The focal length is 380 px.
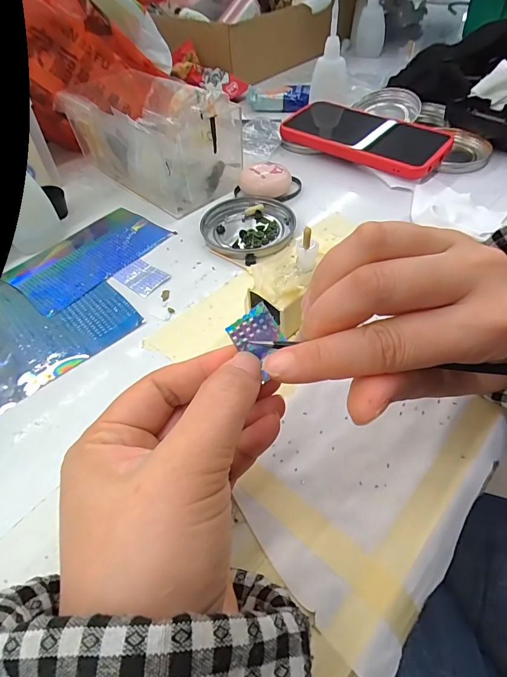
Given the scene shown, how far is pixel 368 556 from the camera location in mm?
165

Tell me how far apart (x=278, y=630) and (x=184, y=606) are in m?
0.025

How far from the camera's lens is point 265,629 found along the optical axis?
9.5 cm

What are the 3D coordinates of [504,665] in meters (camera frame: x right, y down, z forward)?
(0.177, 0.230, 0.266)

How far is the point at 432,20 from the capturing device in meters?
0.758

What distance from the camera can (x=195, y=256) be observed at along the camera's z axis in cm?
30.8

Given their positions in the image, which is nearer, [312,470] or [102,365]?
[312,470]

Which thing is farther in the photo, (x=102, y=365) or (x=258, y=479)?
(x=102, y=365)

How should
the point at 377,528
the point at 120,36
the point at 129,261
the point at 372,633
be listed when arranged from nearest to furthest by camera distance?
1. the point at 372,633
2. the point at 377,528
3. the point at 129,261
4. the point at 120,36

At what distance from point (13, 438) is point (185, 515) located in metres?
0.158

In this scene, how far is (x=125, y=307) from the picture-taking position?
0.274 metres

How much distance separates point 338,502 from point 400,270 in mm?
114

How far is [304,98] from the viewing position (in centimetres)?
47.8

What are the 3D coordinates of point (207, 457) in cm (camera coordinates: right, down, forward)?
(-1.4, 3.6, 11.6)

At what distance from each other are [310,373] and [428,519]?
0.327 ft

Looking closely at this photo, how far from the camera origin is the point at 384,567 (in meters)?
0.163

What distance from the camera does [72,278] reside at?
0.974 feet

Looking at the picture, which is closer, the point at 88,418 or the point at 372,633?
the point at 372,633

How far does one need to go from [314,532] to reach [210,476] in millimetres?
85

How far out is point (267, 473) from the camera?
0.626 ft

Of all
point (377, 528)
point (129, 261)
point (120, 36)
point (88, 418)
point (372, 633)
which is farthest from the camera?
point (120, 36)

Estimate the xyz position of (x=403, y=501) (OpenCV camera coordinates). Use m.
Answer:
(0.072, 0.078, 0.179)
